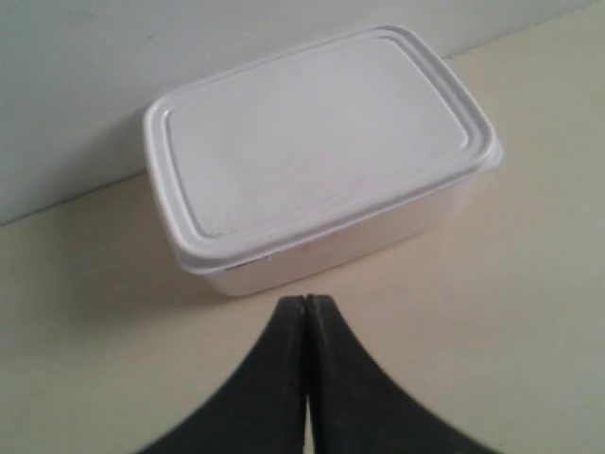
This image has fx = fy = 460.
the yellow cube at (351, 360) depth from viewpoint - not in view
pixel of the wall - (95, 57)
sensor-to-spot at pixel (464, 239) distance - 11.2 inches
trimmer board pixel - no trimmer board in view
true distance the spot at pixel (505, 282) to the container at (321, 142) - 5.2 inches
